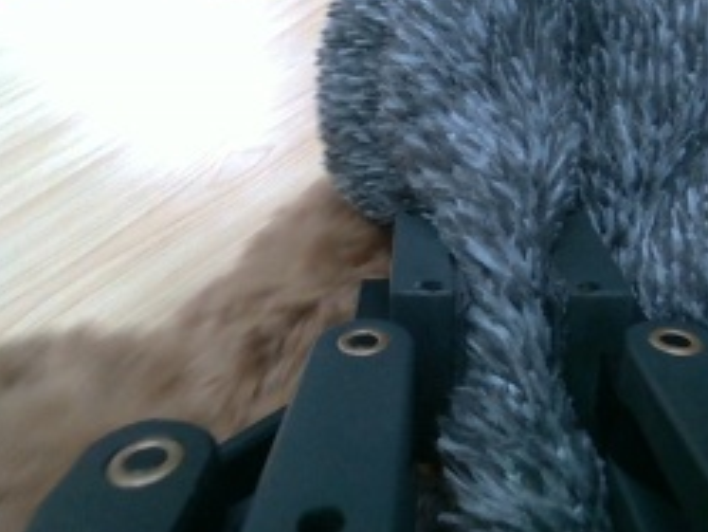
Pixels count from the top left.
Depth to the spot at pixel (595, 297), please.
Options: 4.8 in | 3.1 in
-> 3.1 in
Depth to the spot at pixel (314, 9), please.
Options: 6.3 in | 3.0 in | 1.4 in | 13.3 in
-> 13.3 in
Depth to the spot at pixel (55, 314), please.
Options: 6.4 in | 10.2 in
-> 10.2 in
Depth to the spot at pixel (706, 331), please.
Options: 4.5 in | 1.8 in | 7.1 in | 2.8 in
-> 2.8 in
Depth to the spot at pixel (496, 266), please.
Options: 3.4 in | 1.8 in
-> 3.4 in
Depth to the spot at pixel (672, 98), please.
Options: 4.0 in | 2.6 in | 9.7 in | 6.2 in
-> 4.0 in
